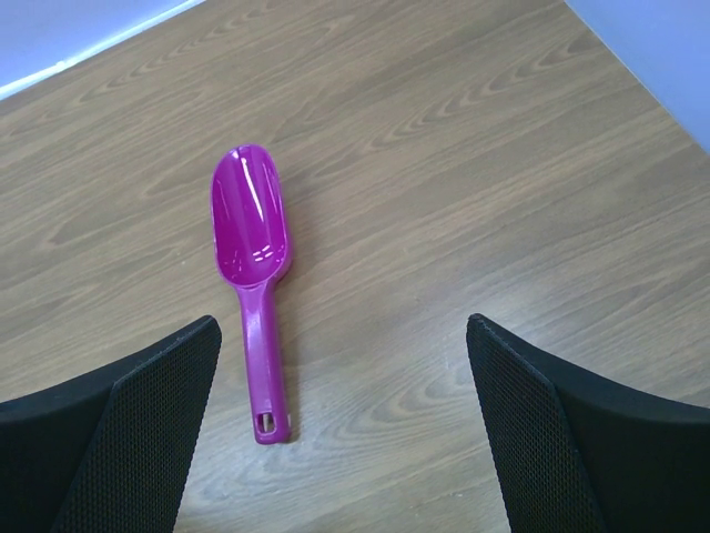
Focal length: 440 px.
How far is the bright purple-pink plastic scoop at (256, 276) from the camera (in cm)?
33.4
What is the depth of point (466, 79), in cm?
40.1
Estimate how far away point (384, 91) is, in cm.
41.4
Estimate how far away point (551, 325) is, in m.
0.309
